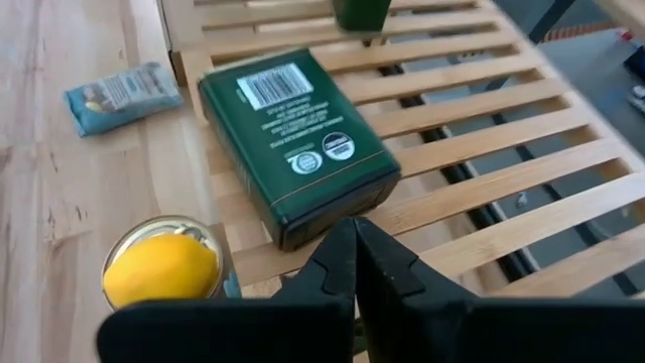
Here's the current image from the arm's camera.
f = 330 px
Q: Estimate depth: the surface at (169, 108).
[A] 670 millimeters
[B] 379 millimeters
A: B
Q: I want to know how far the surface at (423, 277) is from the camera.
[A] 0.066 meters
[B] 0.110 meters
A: A
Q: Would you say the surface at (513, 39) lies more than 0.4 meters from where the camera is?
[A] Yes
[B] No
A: B
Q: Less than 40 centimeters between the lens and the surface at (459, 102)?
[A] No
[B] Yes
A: B
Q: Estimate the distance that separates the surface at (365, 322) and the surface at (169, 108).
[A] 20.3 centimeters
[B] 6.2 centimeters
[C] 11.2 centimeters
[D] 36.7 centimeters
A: D
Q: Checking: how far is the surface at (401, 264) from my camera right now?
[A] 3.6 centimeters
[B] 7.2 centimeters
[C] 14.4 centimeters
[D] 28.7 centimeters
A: B
